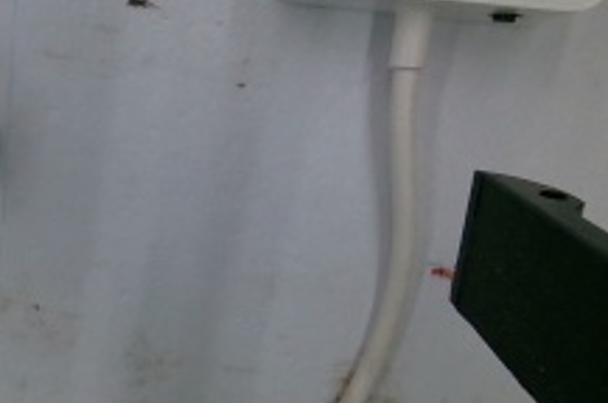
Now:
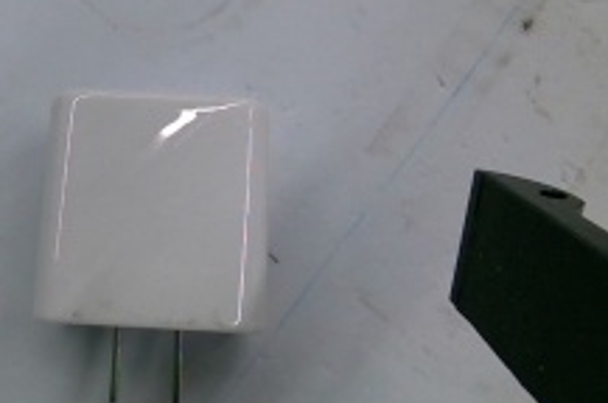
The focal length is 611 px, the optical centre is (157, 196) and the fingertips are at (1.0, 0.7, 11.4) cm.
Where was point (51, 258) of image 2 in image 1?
out of view
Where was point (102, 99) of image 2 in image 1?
out of view
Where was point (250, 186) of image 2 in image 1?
out of view
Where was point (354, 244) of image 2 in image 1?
[22, 21]
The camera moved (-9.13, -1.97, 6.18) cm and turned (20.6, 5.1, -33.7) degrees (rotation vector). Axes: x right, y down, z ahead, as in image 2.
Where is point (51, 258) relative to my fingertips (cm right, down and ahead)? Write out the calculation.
Match in image 1: out of view, so can't triangulate
Estimated depth ≈ 12.2 cm
Right of the camera = (x − centre x) × depth / focal length = (51 − 157) × 12.2 / 611 = -2.1 cm
Down from the camera = (y − centre y) × depth / focal length = (258 − 196) × 12.2 / 611 = 1.2 cm
From the fingertips = (right, down, depth) − fingertips = (-2.1, 1.2, 12.2) − (1.0, 0.7, 11.4) = (-3.1, 0.5, 0.8) cm
Between the fingers? maybe
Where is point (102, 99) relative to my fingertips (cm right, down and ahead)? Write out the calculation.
Match in image 1: out of view, so can't triangulate
Estimated depth ≈ 12.9 cm
Right of the camera = (x − centre x) × depth / focal length = (102 − 157) × 12.9 / 611 = -1.2 cm
Down from the camera = (y − centre y) × depth / focal length = (99 − 196) × 12.9 / 611 = -2.0 cm
From the fingertips = (right, down, depth) − fingertips = (-1.2, -2.0, 12.9) − (1.0, 0.7, 11.4) = (-2.2, -2.7, 1.5) cm
Between the fingers? no
